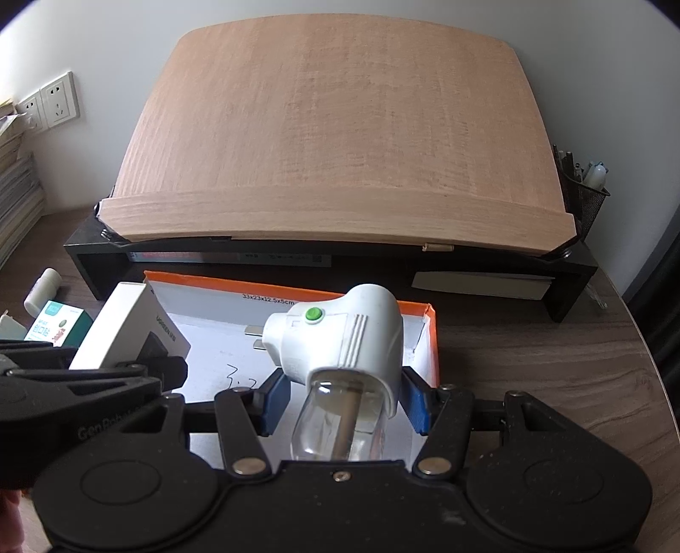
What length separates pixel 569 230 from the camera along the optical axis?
197 millimetres

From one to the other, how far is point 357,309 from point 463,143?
0.185 metres

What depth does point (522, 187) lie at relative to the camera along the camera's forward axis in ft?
0.710

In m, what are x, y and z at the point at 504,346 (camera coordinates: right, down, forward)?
(0.142, 0.042, 0.250)

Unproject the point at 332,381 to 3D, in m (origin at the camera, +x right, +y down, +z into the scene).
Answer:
(-0.003, 0.031, 0.118)

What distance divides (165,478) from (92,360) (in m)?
0.106

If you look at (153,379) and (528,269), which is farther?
(528,269)

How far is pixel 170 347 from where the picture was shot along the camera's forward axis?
163 millimetres

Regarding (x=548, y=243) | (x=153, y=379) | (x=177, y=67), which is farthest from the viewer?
(x=177, y=67)

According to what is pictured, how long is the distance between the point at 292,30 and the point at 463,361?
0.360 metres

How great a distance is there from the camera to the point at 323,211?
197 millimetres

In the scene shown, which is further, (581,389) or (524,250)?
(581,389)

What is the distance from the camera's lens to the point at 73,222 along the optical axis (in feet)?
1.258

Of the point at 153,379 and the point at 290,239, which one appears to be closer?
the point at 153,379

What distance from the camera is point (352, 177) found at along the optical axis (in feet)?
0.705

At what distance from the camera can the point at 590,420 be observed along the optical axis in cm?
19.5

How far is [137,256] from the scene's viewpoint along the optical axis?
0.301 m

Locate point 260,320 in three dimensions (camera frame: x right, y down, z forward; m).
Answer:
(-0.063, 0.016, 0.244)

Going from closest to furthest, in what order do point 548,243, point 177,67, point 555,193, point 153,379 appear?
point 153,379 → point 548,243 → point 555,193 → point 177,67

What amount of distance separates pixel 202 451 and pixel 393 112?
0.920 ft

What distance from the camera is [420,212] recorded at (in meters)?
0.198

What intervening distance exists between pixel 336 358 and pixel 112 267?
30.6 cm

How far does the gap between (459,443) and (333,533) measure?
37mm
